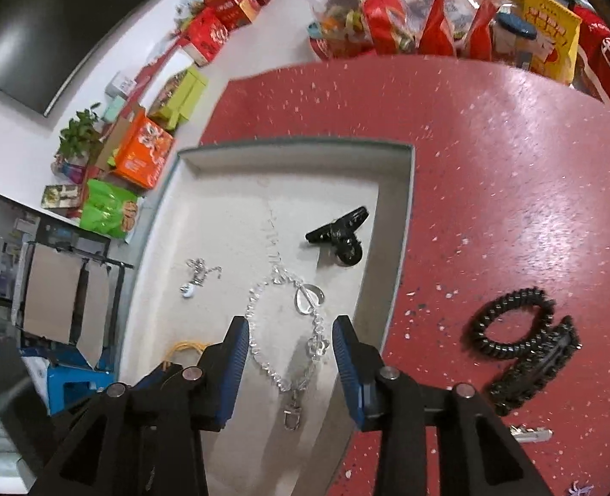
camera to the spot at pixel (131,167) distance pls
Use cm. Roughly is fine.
approx. 106 cm
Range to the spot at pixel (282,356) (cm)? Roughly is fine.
approx. 17 cm
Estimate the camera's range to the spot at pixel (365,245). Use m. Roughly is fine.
approx. 0.17 m
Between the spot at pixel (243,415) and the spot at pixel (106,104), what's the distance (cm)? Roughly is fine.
approx. 190 cm
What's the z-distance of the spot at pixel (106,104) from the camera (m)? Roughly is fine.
approx. 1.14 m
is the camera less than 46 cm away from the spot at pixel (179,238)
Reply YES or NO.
YES
